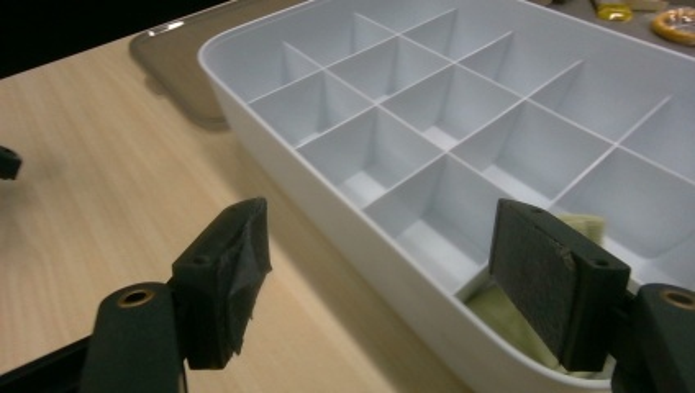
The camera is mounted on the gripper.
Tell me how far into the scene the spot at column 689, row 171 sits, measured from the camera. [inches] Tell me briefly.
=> Roughly 9.6 inches from the viewpoint.
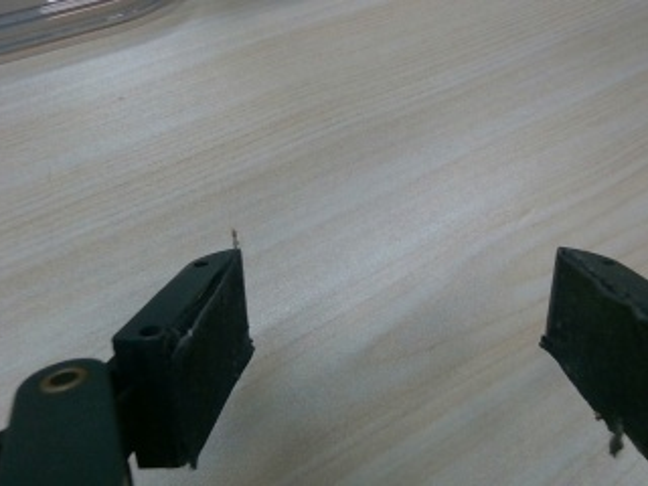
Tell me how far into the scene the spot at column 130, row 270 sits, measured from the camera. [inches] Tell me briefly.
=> Roughly 5.1 inches from the viewpoint.
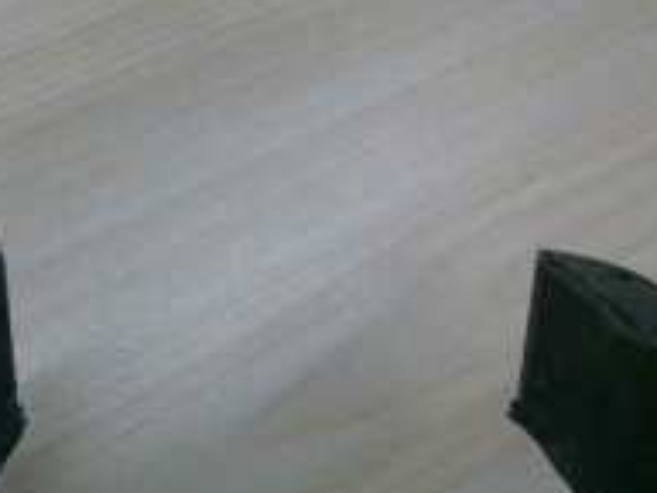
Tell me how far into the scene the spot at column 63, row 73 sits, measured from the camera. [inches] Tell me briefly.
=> Roughly 5.4 inches from the viewpoint.
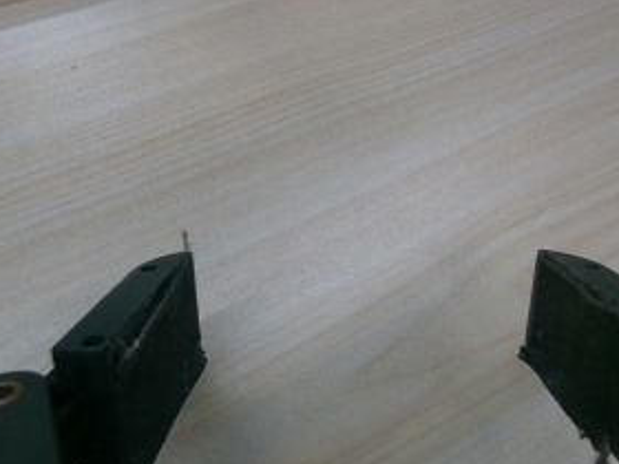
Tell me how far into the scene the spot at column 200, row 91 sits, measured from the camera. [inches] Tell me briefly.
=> Roughly 5.7 inches from the viewpoint.
